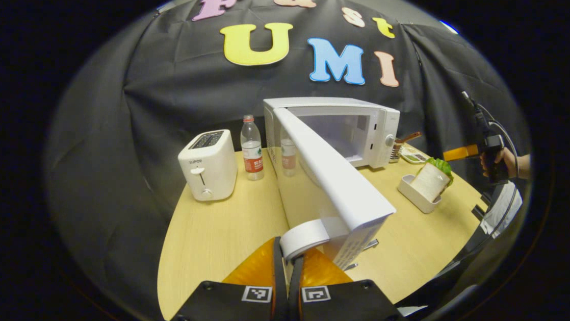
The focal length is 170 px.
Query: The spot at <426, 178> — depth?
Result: Its depth is about 36.5 centimeters.
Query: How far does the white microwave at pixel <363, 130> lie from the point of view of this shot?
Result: About 52.9 centimeters.
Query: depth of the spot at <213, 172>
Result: 39.5 centimeters, roughly.
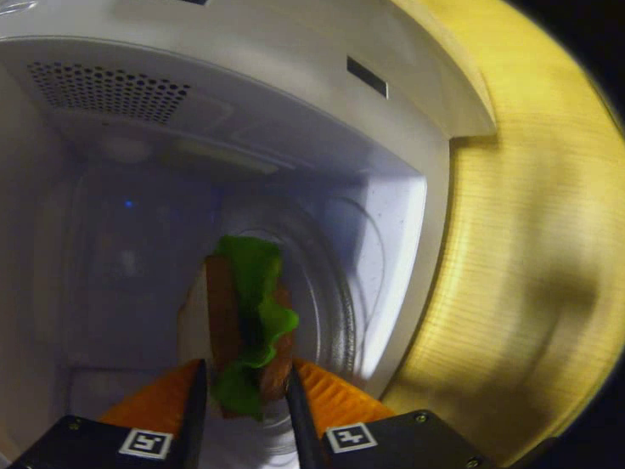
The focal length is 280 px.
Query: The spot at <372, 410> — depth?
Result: Its depth is about 7.6 centimeters.
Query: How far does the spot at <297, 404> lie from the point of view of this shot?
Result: About 8.3 centimeters.
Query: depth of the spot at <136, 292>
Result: 26.9 centimeters, roughly.
